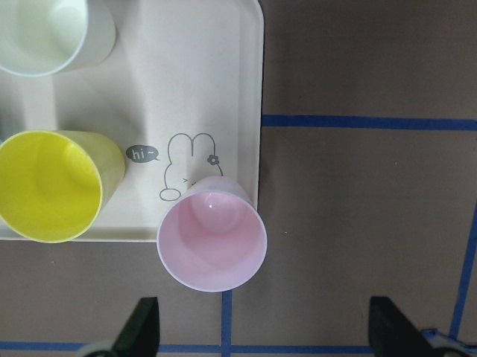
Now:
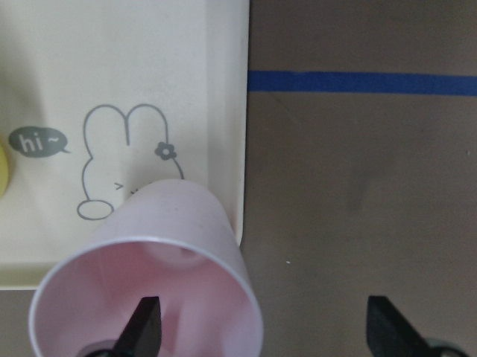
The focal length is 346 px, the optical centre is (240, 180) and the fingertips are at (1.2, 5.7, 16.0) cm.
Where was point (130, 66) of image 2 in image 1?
[196, 112]
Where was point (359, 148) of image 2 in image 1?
[327, 159]
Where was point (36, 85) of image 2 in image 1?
[144, 121]
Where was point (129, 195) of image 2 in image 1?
[190, 186]
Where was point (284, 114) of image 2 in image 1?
[281, 139]
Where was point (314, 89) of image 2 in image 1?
[300, 125]
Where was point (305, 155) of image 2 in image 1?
[294, 164]
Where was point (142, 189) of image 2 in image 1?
[198, 181]
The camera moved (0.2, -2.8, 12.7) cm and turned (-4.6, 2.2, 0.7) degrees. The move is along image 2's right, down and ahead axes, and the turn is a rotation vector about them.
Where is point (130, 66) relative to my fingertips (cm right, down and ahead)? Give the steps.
Same point in image 1: (196, 112)
Lens distortion: small
Corrected for the turn = (196, 112) rotated by (4.6, -2.2, -0.7) degrees = (180, 83)
Shift in x = 180 − 130 = 50 px
Pixels from centre = 180 − 240 = -60 px
Depth = (focal length × move right − pixels from centre × move ahead) / shift = (346 × 0.2 − (-60) × 12.7) / 50 = (69.2 − (-762)) / 50 = 831.2 / 50 = 16.6 cm
Right of the camera = (x − centre x) × depth / focal length = (130 − 240) × 16.6 / 346 = -5.3 cm
Down from the camera = (y − centre y) × depth / focal length = (66 − 180) × 16.6 / 346 = -5.5 cm
Offset = (right, down, depth) − fingertips = (-5.3, -5.5, 16.6) − (1.2, 5.7, 16.0) = (-6.5, -11.2, 0.6) cm
Between the fingers? no
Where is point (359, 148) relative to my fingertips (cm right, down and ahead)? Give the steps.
Same point in image 1: (327, 159)
Lens distortion: small
Corrected for the turn = (327, 159) rotated by (4.6, -2.2, -0.7) degrees = (313, 130)
Shift in x = 313 − 359 = -46 px
Pixels from centre = 313 − 240 = 73 px
Depth = (focal length × move right − pixels from centre × move ahead) / shift = (346 × 0.2 − 73 × 12.7) / (-46) = (69.2 − 927.1) / (-46) = -857.9 / (-46) = 18.6 cm
Right of the camera = (x − centre x) × depth / focal length = (359 − 240) × 18.6 / 346 = 6.4 cm
Down from the camera = (y − centre y) × depth / focal length = (148 − 180) × 18.6 / 346 = -1.7 cm
Offset = (right, down, depth) − fingertips = (6.4, -1.7, 18.6) − (1.2, 5.7, 16.0) = (5.2, -7.4, 2.6) cm
Between the fingers? no
